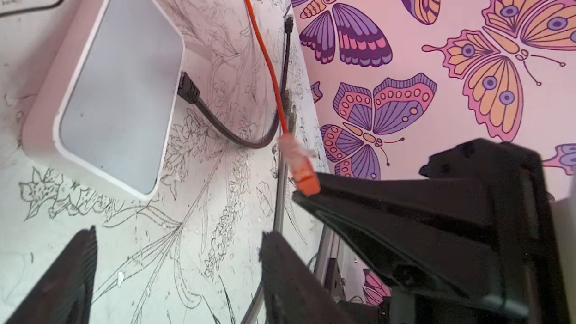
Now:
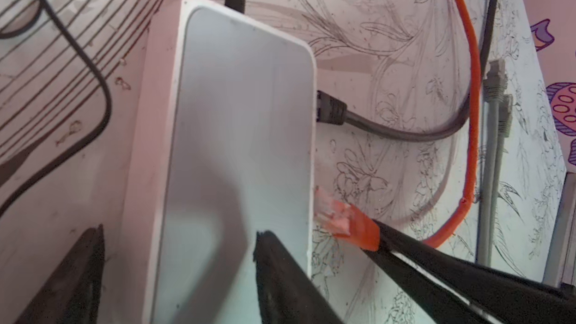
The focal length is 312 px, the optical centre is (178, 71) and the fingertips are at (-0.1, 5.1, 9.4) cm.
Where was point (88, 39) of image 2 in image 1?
out of view
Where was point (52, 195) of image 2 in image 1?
out of view
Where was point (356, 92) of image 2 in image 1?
[201, 69]
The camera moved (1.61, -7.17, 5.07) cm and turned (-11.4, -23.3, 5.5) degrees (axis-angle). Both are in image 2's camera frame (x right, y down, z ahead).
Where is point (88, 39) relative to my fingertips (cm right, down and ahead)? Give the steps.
Match in image 1: out of view, so can't triangulate
Depth by eye ≈ 10.4 cm
Right of the camera = (x - centre x) * depth / focal length = (88 - 178) * 10.4 / 312 = -3.0 cm
Down from the camera = (y - centre y) * depth / focal length = (39 - 71) * 10.4 / 312 = -1.1 cm
From the fingertips = (right, down, depth) - fingertips = (-3.0, -1.1, 10.4) - (-0.1, 5.1, 9.4) = (-2.9, -6.2, 1.0) cm
Would the fingertips close on that exact spot? no
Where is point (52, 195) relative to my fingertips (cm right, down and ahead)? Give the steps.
Match in image 1: out of view, so can't triangulate
Depth by eye ≈ 9.3 cm
Right of the camera ≈ -3.8 cm
Down from the camera ≈ 3.5 cm
From the fingertips = (right, down, depth) - fingertips = (-3.8, 3.5, 9.3) - (-0.1, 5.1, 9.4) = (-3.7, -1.6, -0.1) cm
Would the fingertips close on that exact spot? maybe
